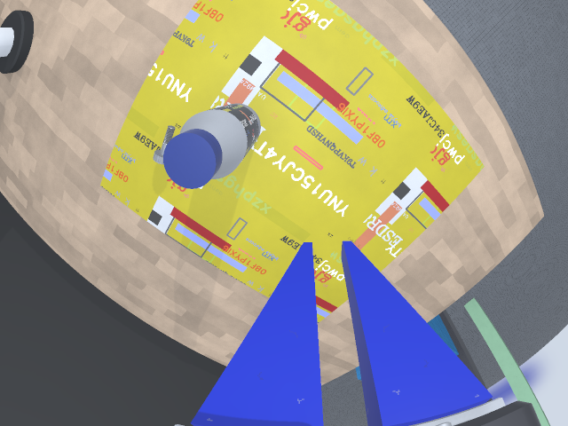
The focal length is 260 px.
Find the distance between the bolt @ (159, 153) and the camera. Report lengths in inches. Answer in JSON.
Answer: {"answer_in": 9.3}
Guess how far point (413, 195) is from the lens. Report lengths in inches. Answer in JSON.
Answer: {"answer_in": 10.2}
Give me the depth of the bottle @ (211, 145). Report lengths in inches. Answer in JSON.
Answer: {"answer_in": 4.9}
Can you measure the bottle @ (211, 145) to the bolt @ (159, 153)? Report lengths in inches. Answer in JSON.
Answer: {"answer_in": 5.7}
